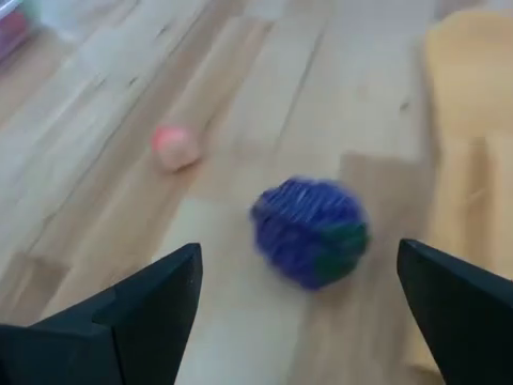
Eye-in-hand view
If a banner gradually covered the image from the top down, which of the pink fruit at 175,144 or the grapes at 310,232 would be hidden first? the pink fruit
Would the left arm have the shorter reach to the pink fruit at 175,144, if arms stood at the photo's left and right edges? yes
Would a hand coming straight in from the left edge of the frame pass the pink fruit at 175,144's horizontal position before reaching the grapes at 310,232's? yes
